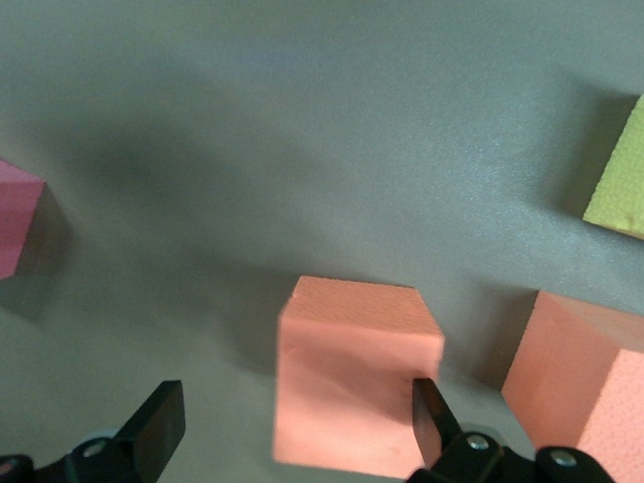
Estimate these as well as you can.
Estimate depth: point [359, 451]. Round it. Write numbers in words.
fifteen centimetres
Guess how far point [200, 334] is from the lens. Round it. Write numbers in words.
twenty-one centimetres
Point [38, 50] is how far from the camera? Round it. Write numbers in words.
nineteen centimetres
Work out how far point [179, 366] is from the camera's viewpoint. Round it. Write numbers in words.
twenty-one centimetres
